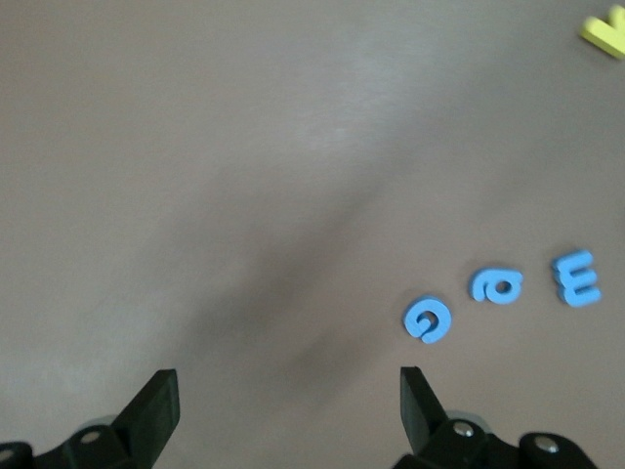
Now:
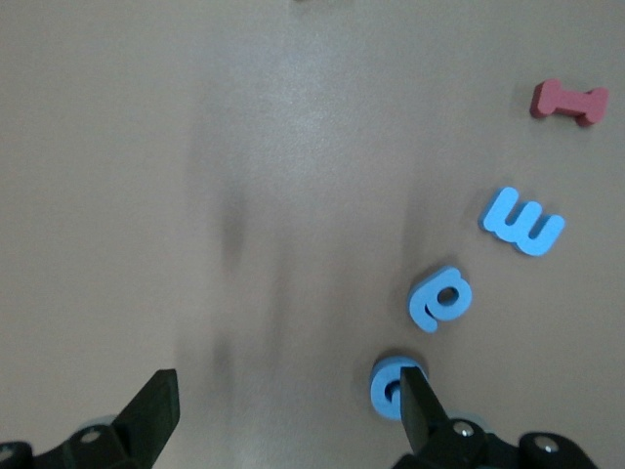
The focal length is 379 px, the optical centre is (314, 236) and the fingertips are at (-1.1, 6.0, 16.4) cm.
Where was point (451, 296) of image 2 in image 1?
[504, 289]
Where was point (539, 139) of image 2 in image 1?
out of view
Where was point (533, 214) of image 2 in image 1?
[589, 281]
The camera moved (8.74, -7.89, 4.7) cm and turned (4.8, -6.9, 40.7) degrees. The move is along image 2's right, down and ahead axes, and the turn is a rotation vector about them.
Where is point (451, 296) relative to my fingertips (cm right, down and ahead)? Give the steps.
In image 1: (504, 289)
Lens distortion: small
Corrected for the turn = (504, 289) rotated by (-4.8, 6.9, -40.7) degrees = (560, 160)
Parallax in y = 160 - 296 = -136 px
Pixels from centre = 160 - 236 = -76 px
Depth = (focal length * move down - pixels from centre * move ahead) / parallax = (379 * (-7.89) - (-76) * 4.7) / (-136) = (-2990.31 - (-357.2)) / (-136) = -2633.11 / (-136) = 19.4 cm
Right of the camera = (x - centre x) * depth / focal length = (451 - 314) * 19.4 / 379 = 7.0 cm
Down from the camera = (y - centre y) * depth / focal length = (296 - 236) * 19.4 / 379 = 3.1 cm
Offset = (right, down, depth) - fingertips = (7.0, 3.1, 19.4) - (-1.1, 6.0, 16.4) = (8.1, -2.9, 3.0) cm
Between the fingers? no
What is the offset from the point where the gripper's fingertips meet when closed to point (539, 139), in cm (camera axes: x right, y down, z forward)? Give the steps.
In image 1: out of view, so can't triangulate
Depth: about 18.9 cm
Right of the camera: about 11.4 cm
Down from the camera: about -4.9 cm
Offset = (right, down, depth) - fingertips = (11.4, -4.9, 18.9) - (-1.1, 6.0, 16.4) = (12.5, -10.9, 2.5) cm
Between the fingers? no
